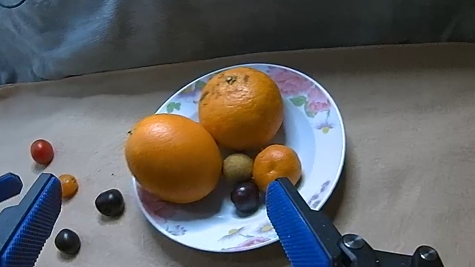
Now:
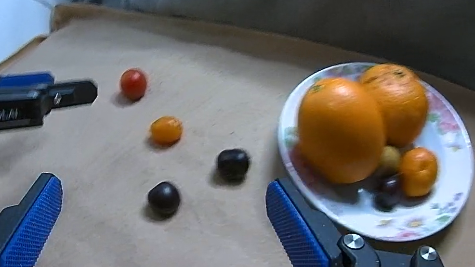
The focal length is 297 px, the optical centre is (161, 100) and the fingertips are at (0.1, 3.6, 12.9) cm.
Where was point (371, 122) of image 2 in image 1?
[184, 150]
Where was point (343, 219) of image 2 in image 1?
[183, 238]
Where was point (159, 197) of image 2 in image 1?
[63, 242]
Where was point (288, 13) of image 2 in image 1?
[141, 47]
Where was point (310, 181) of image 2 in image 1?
[157, 208]
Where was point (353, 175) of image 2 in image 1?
[192, 195]
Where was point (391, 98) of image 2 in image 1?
[220, 111]
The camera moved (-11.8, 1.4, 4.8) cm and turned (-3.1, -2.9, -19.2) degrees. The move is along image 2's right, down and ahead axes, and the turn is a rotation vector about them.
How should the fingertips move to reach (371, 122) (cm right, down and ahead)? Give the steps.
Match in image 1: (184, 150)
Lens distortion: too large to triangulate
Depth ~ 15.0 cm
Right of the camera ~ 13.0 cm
Down from the camera ~ 1.4 cm
Offset = (right, down, depth) - fingertips = (13.0, 1.4, 15.0) - (0.1, 3.6, 12.9) = (12.9, -2.2, 2.1) cm
If I closed now, would that point be between the fingertips? no
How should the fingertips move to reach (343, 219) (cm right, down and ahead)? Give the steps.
Match in image 1: (183, 238)
Lens distortion: too large to triangulate
Depth ~ 14.6 cm
Right of the camera ~ 11.1 cm
Down from the camera ~ 7.3 cm
Offset = (right, down, depth) - fingertips = (11.1, 7.3, 14.6) - (0.1, 3.6, 12.9) = (11.0, 3.7, 1.7) cm
If I closed now, would that point be between the fingertips? no
